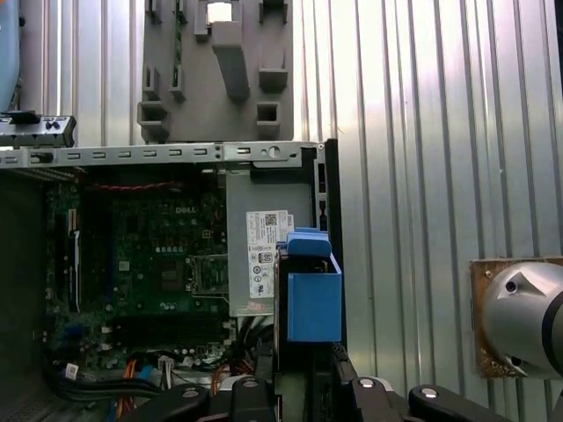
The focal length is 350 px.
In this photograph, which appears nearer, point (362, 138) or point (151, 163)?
point (151, 163)

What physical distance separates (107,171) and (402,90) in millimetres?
396

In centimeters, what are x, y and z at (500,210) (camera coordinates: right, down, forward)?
(30.5, -0.6, 47.9)

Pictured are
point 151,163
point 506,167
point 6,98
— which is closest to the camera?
point 151,163

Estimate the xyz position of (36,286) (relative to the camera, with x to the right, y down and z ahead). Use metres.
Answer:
(-0.305, 0.089, 0.428)

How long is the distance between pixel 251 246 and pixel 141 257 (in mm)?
206

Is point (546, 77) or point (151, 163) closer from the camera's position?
point (151, 163)

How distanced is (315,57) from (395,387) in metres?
0.467

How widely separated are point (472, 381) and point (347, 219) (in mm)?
278

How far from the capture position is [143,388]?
1.244 feet

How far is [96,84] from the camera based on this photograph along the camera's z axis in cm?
47.5

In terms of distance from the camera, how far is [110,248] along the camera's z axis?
17.39 inches

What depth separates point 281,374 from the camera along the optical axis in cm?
13.5

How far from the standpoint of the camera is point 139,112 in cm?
43.2

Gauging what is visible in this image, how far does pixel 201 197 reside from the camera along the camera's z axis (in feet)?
1.492

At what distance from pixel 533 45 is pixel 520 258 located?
0.308m

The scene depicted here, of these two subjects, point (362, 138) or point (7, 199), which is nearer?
point (7, 199)

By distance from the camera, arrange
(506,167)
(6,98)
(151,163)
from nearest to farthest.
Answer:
(151,163), (6,98), (506,167)

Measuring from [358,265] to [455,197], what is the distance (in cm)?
16.5

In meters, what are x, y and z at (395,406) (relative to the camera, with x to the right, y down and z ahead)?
(0.034, 0.058, 0.103)

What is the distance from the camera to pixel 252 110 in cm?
47.4

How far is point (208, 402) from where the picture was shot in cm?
10.6

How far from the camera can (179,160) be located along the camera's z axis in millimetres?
300
